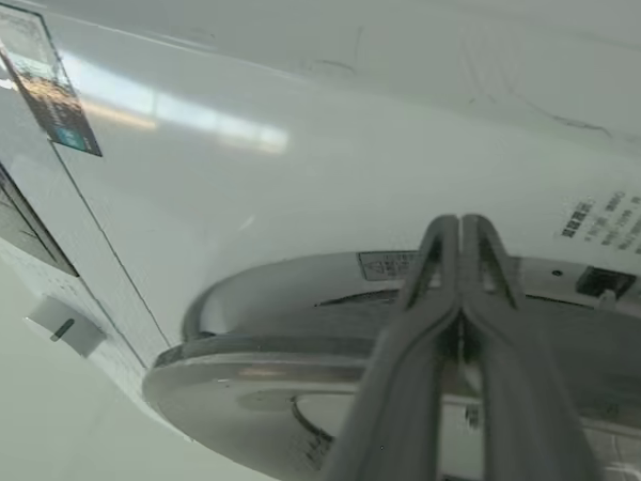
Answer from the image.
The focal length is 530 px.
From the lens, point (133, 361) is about 46 cm away.
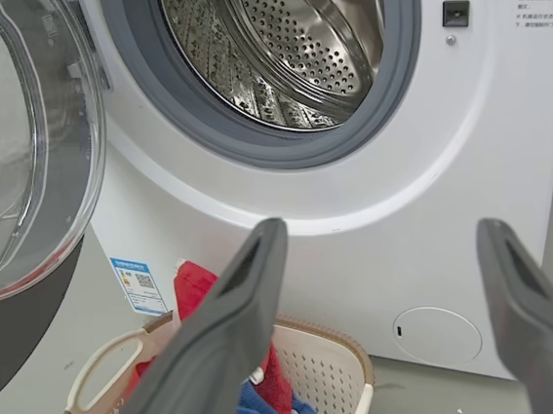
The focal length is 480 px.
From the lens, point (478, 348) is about 57 cm away.
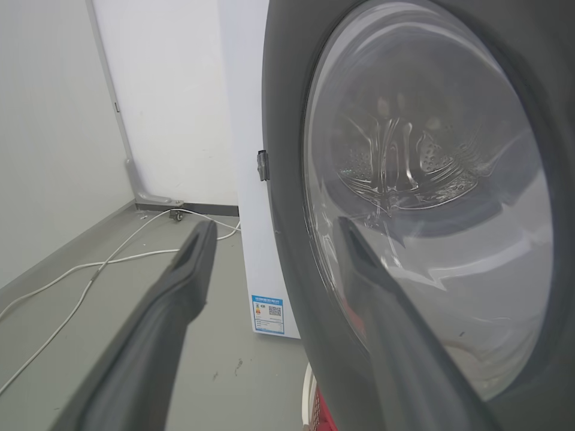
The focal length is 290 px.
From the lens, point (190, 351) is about 69 cm away.
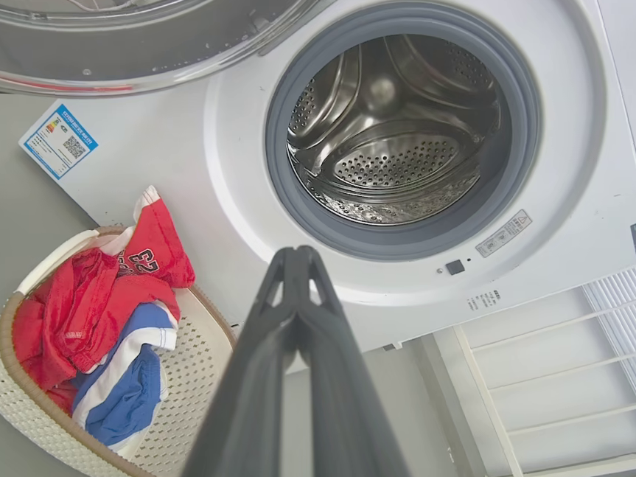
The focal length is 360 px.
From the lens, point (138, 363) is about 46 cm away.
